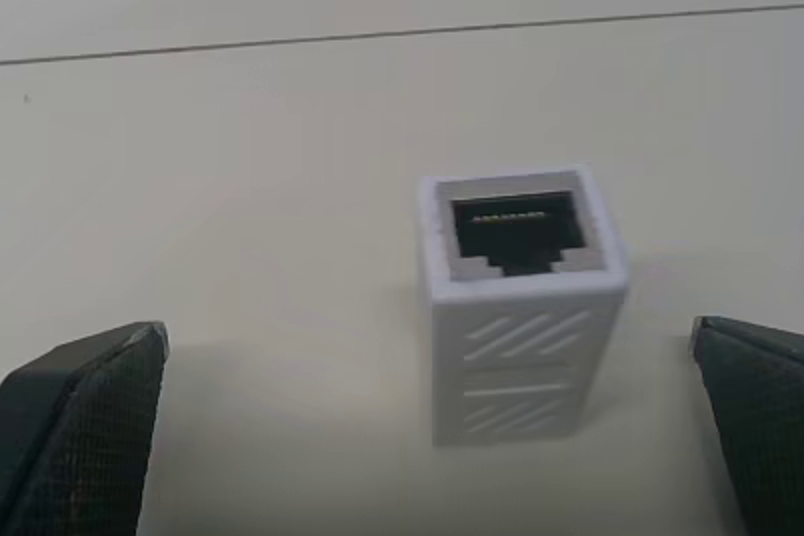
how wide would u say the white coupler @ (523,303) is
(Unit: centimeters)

2.1

